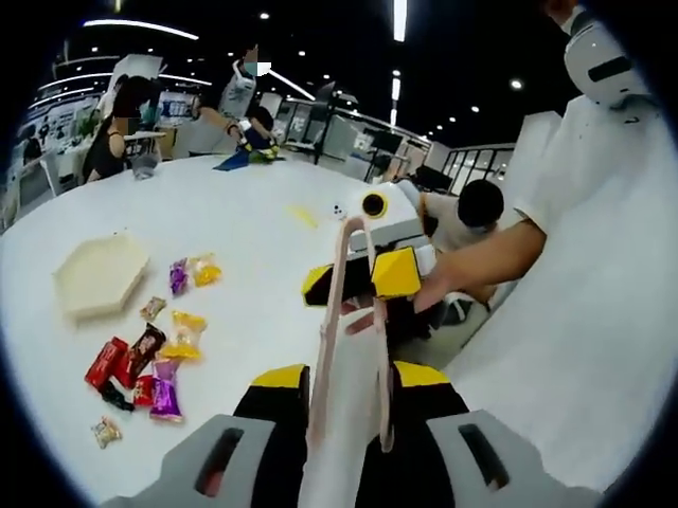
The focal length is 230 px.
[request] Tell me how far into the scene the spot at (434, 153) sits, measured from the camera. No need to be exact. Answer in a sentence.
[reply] The distance from the camera to the spot at (434, 153) comes out to 5526 mm.
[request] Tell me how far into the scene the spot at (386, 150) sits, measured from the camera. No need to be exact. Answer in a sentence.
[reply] The distance from the camera to the spot at (386, 150) comes out to 3633 mm.
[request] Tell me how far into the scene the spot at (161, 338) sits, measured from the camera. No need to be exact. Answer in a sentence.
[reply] The distance from the camera to the spot at (161, 338) comes out to 196 mm.
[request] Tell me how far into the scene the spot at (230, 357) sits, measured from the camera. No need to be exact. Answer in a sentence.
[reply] The distance from the camera to the spot at (230, 357) comes out to 235 mm.
